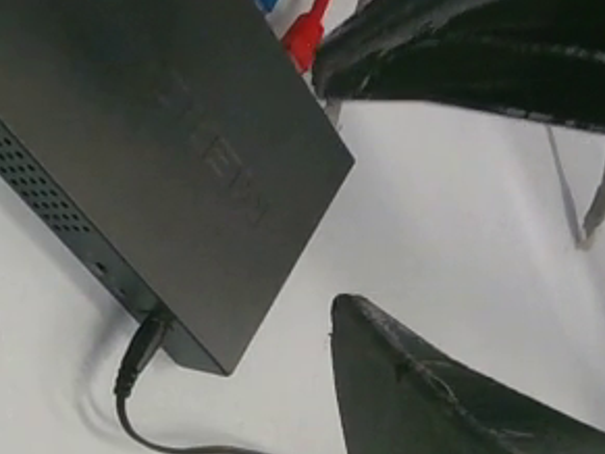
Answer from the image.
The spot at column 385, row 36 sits 202 mm from the camera.
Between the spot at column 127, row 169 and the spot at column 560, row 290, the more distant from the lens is the spot at column 560, row 290.
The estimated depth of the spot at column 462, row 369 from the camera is 113 mm.
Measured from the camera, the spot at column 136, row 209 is 238 mm away.
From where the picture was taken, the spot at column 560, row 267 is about 531 mm away.
